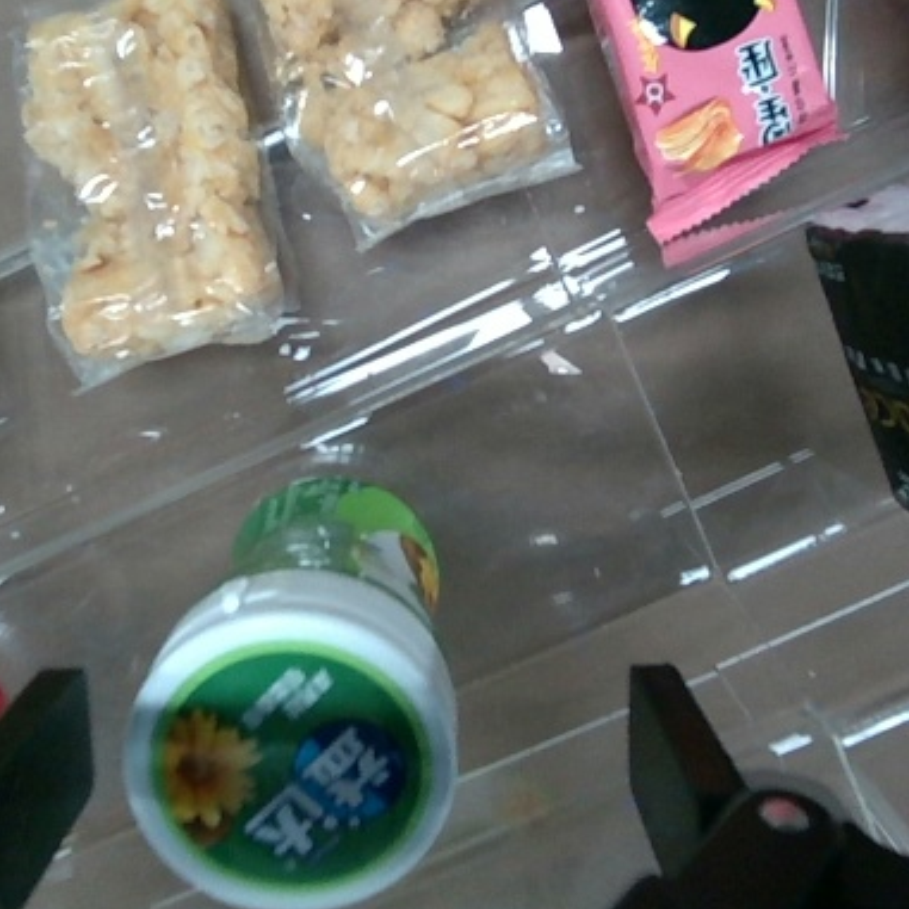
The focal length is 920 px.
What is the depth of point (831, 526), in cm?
31.6
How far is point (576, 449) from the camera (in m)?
0.313
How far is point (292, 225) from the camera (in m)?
0.301
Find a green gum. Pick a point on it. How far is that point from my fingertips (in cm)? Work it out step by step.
Where the fingertips would meet: pixel (368, 675), depth ≈ 15.5 cm
Green gum: pixel (289, 752), depth ≈ 14.7 cm
Forward = object depth - fingertip depth = 14.7 - 15.5 = -0.8 cm
Right of the fingertips ≈ -1.2 cm
Down from the fingertips ≈ 1.0 cm
Distance = sqrt(forward^2 + right^2 + down^2) = sqrt((-0.8)^2 + (-1.2)^2 + 1.0^2) = 1.8 cm
